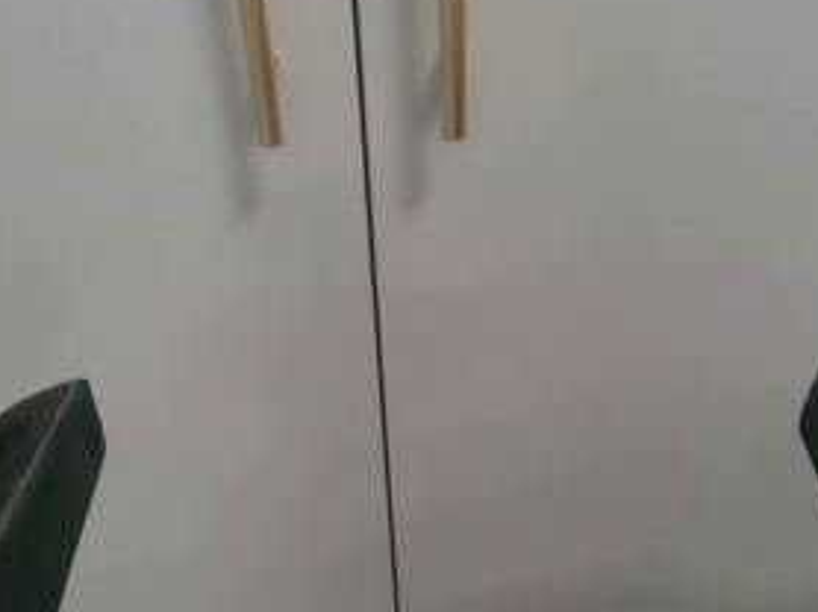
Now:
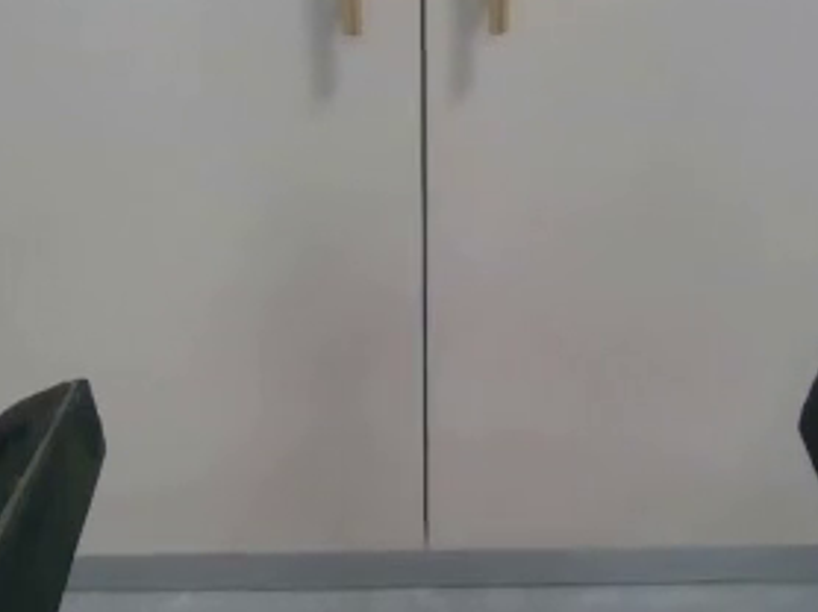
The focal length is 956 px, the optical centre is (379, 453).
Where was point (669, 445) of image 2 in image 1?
[677, 574]
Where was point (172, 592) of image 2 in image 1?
out of view
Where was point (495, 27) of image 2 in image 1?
[451, 132]
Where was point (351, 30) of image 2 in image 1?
[272, 142]
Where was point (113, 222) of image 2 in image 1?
[2, 360]
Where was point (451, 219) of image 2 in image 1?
[409, 346]
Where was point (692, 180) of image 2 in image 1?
[701, 297]
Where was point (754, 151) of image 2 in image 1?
[776, 262]
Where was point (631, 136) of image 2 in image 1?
[624, 250]
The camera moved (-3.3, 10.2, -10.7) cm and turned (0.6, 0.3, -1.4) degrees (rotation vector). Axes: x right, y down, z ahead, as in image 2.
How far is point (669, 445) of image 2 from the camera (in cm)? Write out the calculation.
Match in image 1: (677, 574)
Lens distortion: small
Corrected for the turn = (677, 574) rotated by (-0.6, -0.3, 1.4) degrees = (669, 591)
Disparity in y = 591 - 445 = 146 px
Pixels from centre = 591 - 453 = 138 px
Depth = (focal length * move down - pixels from centre * move ahead) / disparity = (956 * 10.2 - 138 * (-10.7)) / 146 = (9751.2 - (-1476.6)) / 146 = 11227.8 / 146 = 76.9 cm
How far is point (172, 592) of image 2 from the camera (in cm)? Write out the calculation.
Match in image 1: out of view, so can't triangulate
Depth by eye: about 94.8 cm
